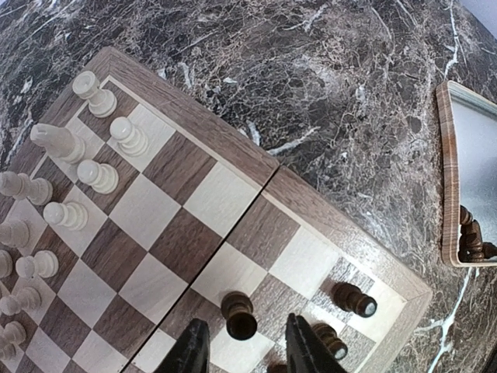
How far the fingers are from the dark pawn seen at (349, 298) in inches? Digits only.
2.5
How much up or down, in gripper terms, separates the jaws' aim from the board seen at (204, 219) in inches?
0.6 up
Should the TCP slide left or right to align with the board seen at (204, 219)?
left
